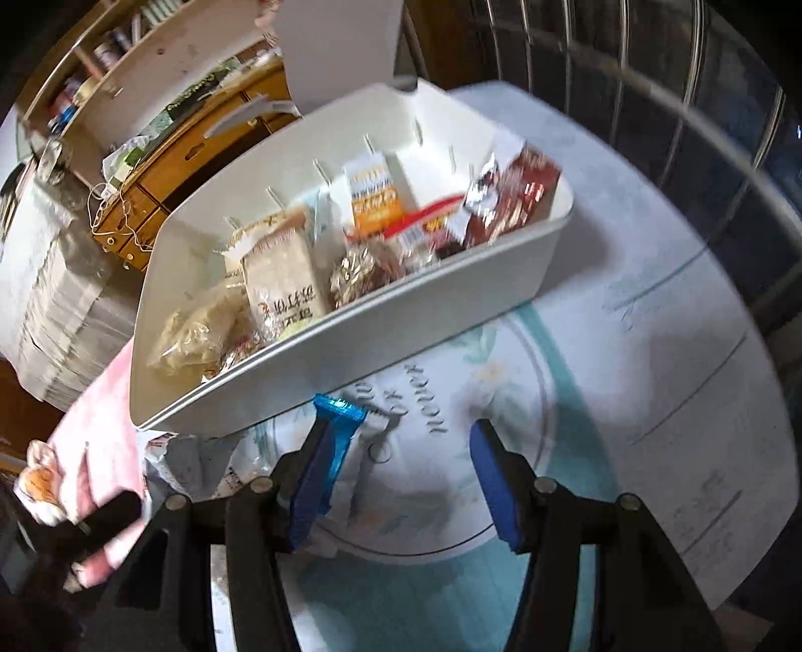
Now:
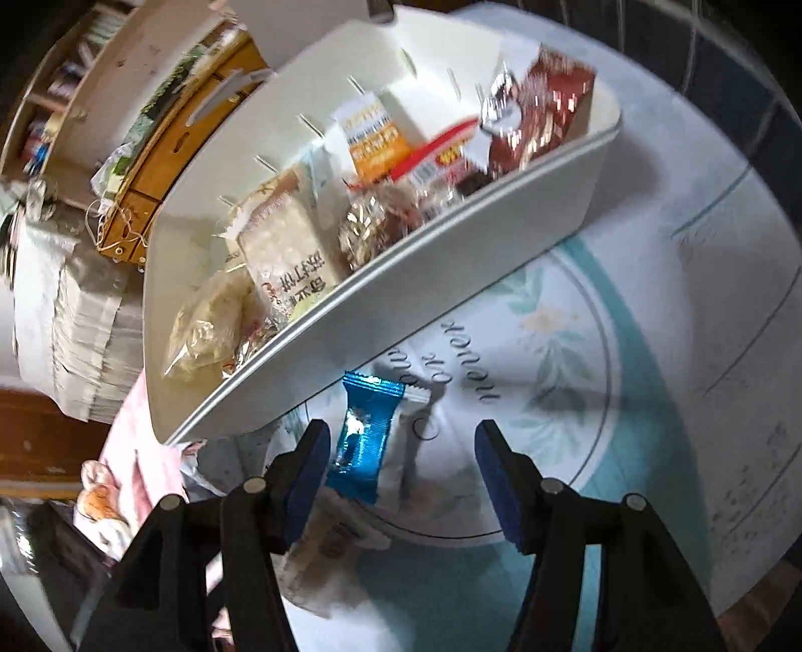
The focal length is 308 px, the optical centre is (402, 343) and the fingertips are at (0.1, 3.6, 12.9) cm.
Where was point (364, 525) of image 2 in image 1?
[315, 534]
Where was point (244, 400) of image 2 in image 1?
[223, 403]
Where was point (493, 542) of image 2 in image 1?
[433, 561]
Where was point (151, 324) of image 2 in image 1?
[144, 317]
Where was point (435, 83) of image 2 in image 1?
[436, 154]
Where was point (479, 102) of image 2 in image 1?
[468, 180]
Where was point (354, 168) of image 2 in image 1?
[353, 221]
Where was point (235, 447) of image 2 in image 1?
[198, 450]
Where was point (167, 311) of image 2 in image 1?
[161, 309]
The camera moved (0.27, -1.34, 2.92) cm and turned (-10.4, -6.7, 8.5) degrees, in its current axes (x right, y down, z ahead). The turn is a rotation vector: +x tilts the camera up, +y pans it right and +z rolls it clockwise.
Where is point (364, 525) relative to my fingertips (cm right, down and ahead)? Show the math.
Same point in image 1: (315, 534)
Lens distortion: too large to triangulate
Estimated depth ≈ 17.7 cm
Right of the camera ≈ -2.5 cm
Down from the camera ≈ 12.1 cm
From the fingertips = (right, down, depth) - fingertips = (-2.5, 12.1, 17.7) - (0.1, 3.6, 12.9) = (-2.6, 8.5, 4.8) cm
Would the fingertips close on that exact spot? no
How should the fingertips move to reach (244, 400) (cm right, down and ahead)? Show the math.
Same point in image 1: (223, 403)
Lens distortion: too large to triangulate
Estimated depth ≈ 14.3 cm
Right of the camera ≈ -8.3 cm
Down from the camera ≈ 3.0 cm
From the fingertips = (right, down, depth) - fingertips = (-8.3, 3.0, 14.3) - (0.1, 3.6, 12.9) = (-8.4, -0.6, 1.4) cm
Would the fingertips close on that exact spot? no
